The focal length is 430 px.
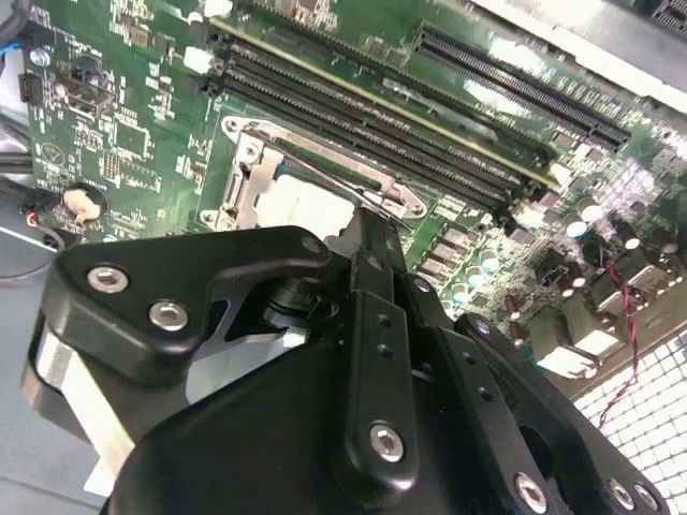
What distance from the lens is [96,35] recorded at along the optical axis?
0.586ft

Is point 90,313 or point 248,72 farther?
point 248,72

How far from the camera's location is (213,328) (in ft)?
0.306

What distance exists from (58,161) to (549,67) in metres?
0.238

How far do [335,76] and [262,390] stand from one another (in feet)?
0.361

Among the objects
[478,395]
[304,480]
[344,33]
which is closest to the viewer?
[304,480]

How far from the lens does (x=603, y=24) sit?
0.090m

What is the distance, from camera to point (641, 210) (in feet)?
0.621

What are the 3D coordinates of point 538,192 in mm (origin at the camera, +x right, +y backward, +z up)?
(82, -176, 26)

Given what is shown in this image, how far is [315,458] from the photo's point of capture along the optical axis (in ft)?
0.209

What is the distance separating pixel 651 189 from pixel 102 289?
21.1 cm

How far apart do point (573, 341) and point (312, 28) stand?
189 mm

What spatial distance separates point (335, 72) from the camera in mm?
145

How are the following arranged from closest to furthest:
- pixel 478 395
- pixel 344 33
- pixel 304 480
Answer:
pixel 304 480 < pixel 478 395 < pixel 344 33

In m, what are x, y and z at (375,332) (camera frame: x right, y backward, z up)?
(0.007, -0.086, -0.016)

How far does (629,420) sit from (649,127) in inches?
8.75

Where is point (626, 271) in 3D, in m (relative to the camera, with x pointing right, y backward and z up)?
(0.135, -0.200, -0.008)

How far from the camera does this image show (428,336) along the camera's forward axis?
101 mm

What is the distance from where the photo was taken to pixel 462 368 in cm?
8.7

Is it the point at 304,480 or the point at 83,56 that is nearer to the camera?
the point at 304,480

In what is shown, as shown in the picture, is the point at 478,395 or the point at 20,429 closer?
the point at 478,395

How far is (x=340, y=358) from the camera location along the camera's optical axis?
83 mm

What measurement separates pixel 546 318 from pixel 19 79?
0.937 ft
